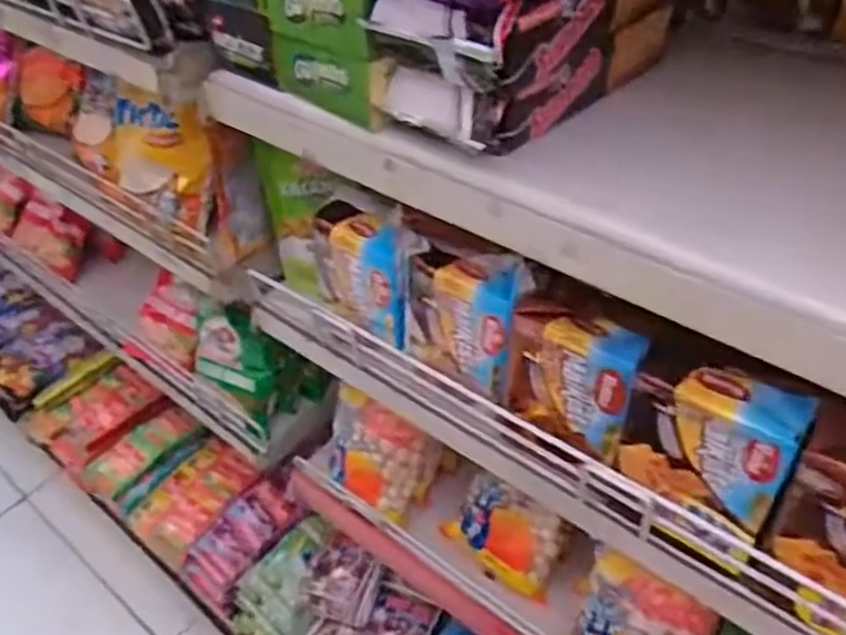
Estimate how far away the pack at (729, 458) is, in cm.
39.3
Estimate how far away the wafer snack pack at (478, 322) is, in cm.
47.8
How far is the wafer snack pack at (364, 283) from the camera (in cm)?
51.6
